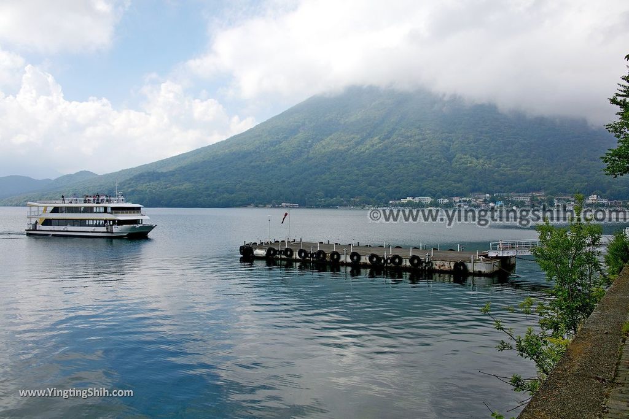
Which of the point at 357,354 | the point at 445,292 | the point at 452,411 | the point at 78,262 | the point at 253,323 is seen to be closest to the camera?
the point at 452,411

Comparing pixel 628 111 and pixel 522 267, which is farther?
pixel 522 267

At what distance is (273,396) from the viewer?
16.7 m

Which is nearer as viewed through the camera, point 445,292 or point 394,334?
point 394,334

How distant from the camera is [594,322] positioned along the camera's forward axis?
12305 mm

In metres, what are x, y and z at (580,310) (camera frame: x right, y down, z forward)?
(10.57, 4.00, 18.08)

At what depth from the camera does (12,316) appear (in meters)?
27.7

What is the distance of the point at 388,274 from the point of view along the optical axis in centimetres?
4491

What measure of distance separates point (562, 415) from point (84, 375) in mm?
17759

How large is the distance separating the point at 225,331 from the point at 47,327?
9.98m

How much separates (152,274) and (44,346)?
2254 cm

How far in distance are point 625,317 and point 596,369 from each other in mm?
4339

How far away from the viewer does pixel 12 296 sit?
33.5 m

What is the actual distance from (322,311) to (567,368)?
2074cm

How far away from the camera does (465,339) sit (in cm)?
2311

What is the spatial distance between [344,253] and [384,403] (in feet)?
116

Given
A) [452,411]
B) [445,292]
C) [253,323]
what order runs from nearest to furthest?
[452,411]
[253,323]
[445,292]

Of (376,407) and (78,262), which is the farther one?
(78,262)

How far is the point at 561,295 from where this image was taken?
18375mm

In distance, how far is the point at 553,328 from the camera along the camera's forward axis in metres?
17.6

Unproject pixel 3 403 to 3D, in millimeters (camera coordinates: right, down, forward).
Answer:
(-10961, 6874, 16078)

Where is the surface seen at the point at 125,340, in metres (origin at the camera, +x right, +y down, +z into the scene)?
(-9.55, 6.62, 23.03)

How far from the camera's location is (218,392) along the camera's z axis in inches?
671
